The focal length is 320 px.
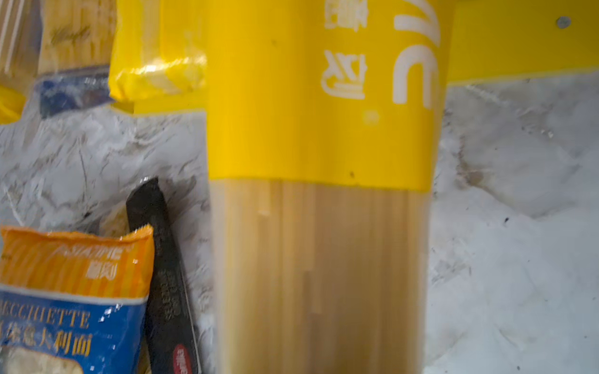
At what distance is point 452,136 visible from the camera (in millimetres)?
271

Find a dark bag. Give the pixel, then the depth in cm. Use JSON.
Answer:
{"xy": [170, 307], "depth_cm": 34.2}

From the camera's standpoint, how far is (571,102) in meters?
0.236

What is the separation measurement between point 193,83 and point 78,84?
0.078 metres

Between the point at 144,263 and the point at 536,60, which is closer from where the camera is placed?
the point at 536,60

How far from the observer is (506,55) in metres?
0.250

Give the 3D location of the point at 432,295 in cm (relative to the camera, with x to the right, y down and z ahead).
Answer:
(11.3, 8.6, 26.4)

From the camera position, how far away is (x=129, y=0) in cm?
18.7

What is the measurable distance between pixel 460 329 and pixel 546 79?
0.203 m

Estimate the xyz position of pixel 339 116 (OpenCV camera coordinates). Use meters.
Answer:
(0.007, -0.011, 0.055)

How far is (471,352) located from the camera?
24.7 cm

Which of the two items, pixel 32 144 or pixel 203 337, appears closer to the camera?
pixel 203 337

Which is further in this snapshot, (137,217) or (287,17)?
(137,217)

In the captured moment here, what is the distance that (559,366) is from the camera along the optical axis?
8.73 inches

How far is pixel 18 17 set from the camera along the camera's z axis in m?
0.259

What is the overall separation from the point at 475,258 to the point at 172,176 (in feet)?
1.109

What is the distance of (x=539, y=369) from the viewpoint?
0.744 ft

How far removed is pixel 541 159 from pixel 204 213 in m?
0.332
